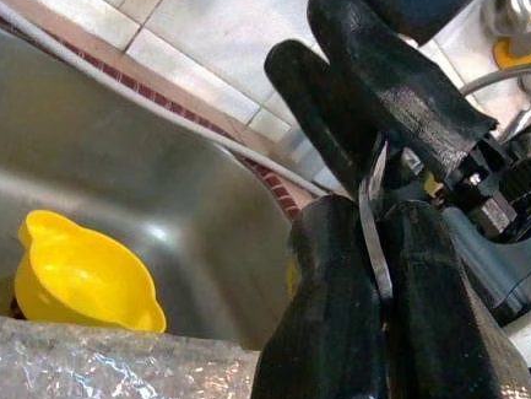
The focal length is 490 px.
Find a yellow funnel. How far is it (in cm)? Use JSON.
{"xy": [80, 276], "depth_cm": 43.8}
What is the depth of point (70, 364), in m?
0.165
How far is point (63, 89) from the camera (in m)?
0.434
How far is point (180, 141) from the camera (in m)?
0.536
